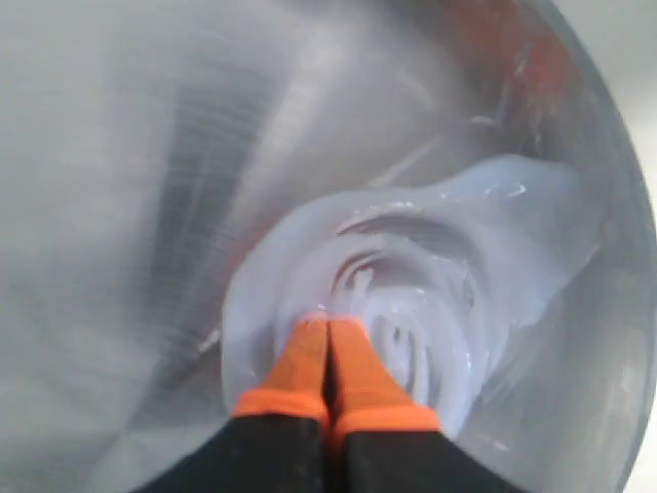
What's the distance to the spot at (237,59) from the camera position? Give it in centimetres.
9.8 cm.
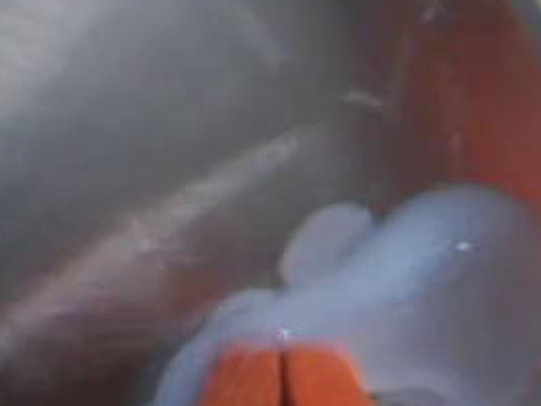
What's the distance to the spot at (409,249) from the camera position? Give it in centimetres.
12.2 cm.
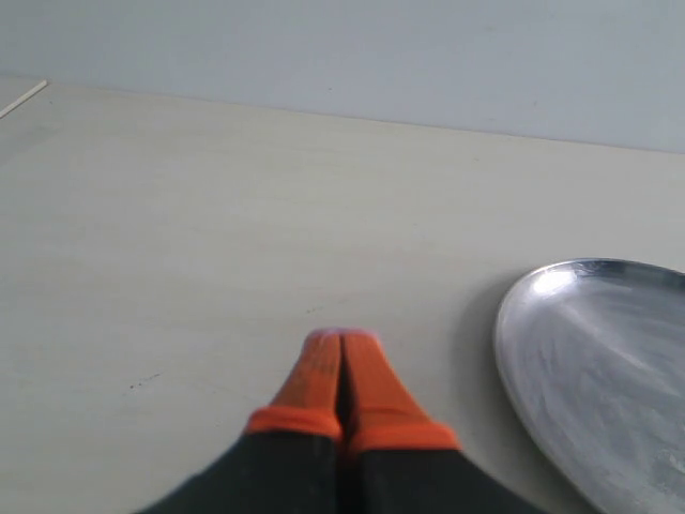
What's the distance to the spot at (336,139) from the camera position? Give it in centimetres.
61.2 cm.
